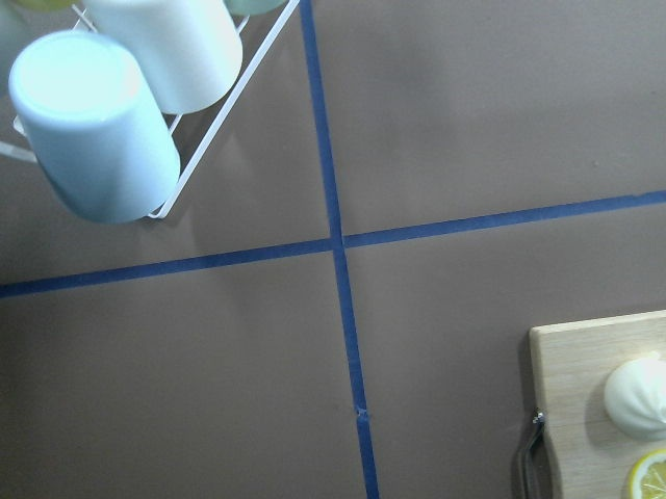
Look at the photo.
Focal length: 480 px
What depth does the camera see the spot at pixel (x=155, y=477) at in cm? Answer in JSON.

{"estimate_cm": 37.8}

What depth does the camera see the spot at pixel (x=91, y=36) at in cm? Answer in JSON.

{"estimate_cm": 23.4}

What depth does the camera see the spot at pixel (x=5, y=244) at in cm? Answer in JSON.

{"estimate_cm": 37.6}

